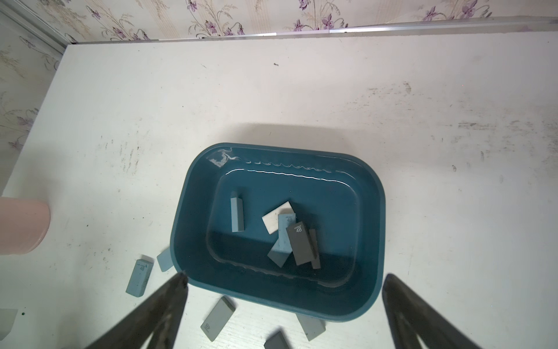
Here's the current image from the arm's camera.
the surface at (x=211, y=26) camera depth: 41.1 centimeters.
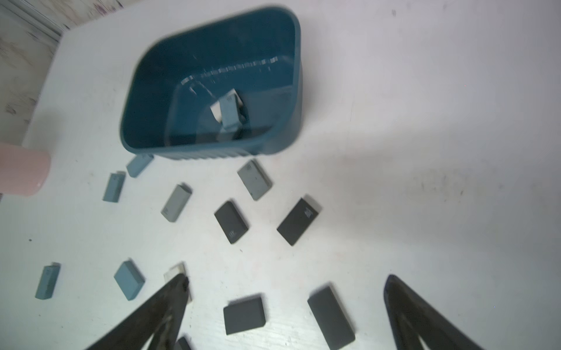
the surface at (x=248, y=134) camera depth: 27.4 centimeters.
